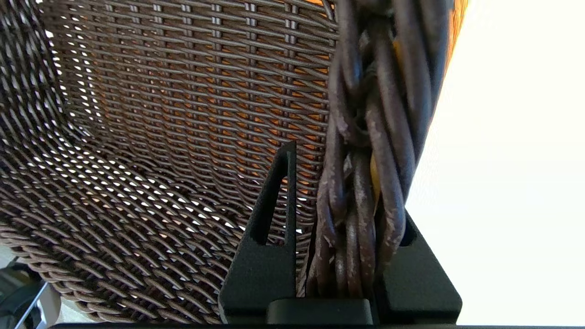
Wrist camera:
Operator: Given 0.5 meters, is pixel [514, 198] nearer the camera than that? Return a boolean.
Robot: True
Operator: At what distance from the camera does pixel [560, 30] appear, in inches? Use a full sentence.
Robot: Along the camera's viewing axis, pixel [560, 30] is 9.3 inches out.
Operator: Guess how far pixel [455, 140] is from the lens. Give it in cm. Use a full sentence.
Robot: The camera is separated from pixel [455, 140] by 28.5 centimeters.
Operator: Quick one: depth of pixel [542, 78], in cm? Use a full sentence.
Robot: Measured from the camera, pixel [542, 78] is 24.8 centimeters away.
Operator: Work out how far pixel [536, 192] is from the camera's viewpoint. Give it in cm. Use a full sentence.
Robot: Pixel [536, 192] appears at a camera distance of 27.4 centimeters.
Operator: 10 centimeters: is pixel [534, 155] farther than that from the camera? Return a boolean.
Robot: True
